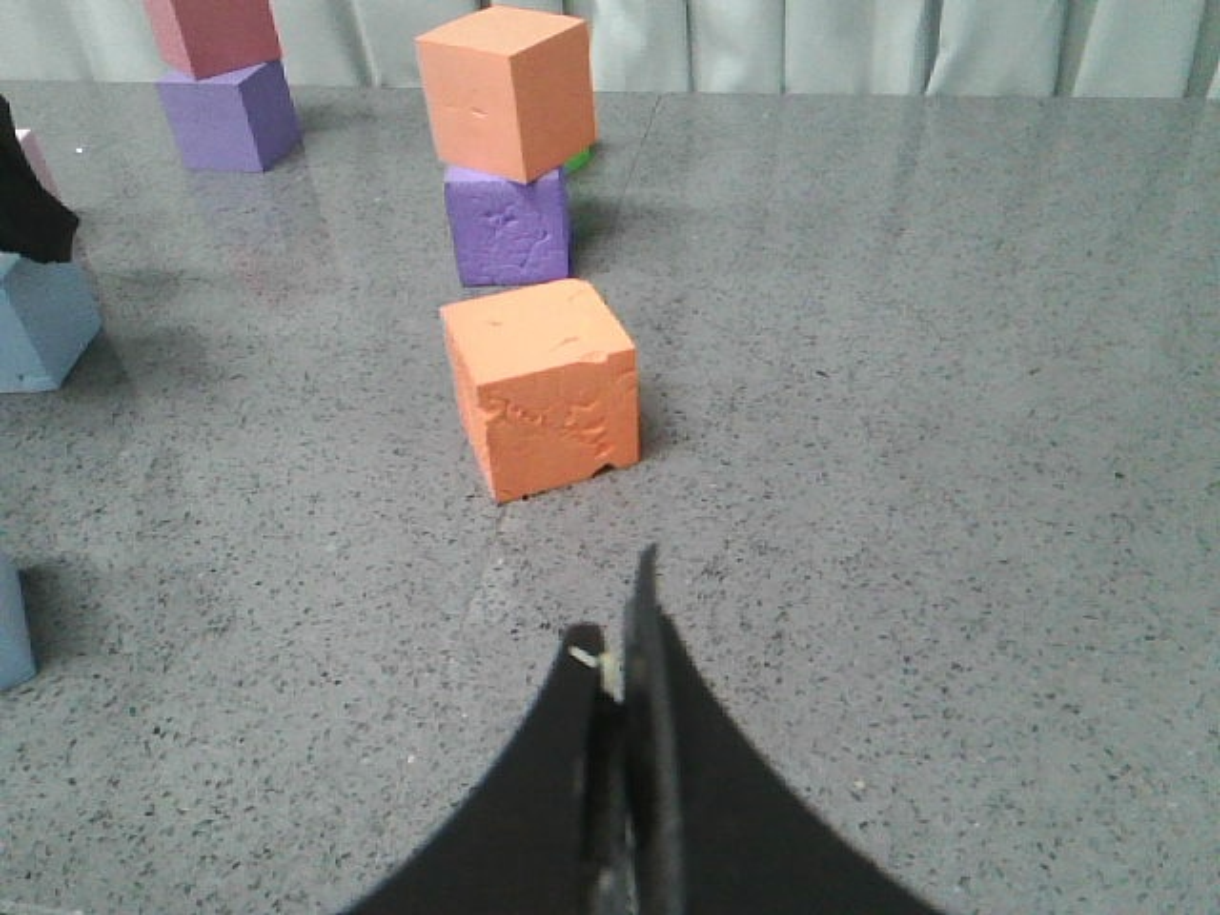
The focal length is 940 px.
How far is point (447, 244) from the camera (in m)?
0.546
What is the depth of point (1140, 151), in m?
0.599
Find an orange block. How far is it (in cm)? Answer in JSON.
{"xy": [540, 353], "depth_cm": 35.0}
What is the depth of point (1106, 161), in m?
0.589
